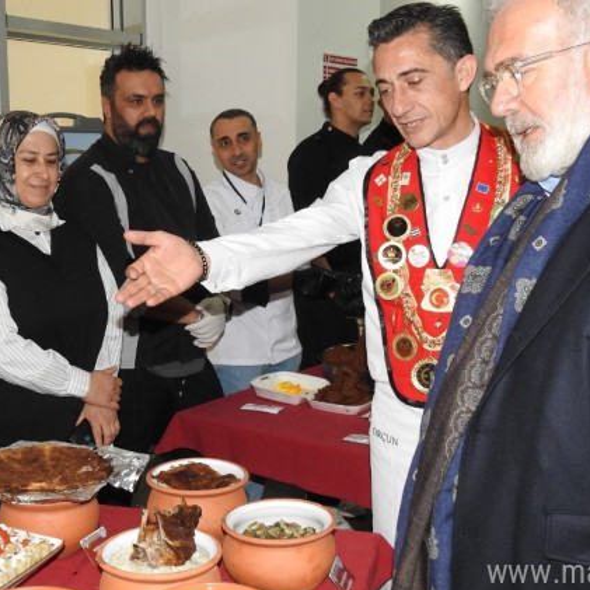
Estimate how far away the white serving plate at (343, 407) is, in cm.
286.5
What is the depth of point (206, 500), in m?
1.685
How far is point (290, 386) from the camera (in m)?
3.129
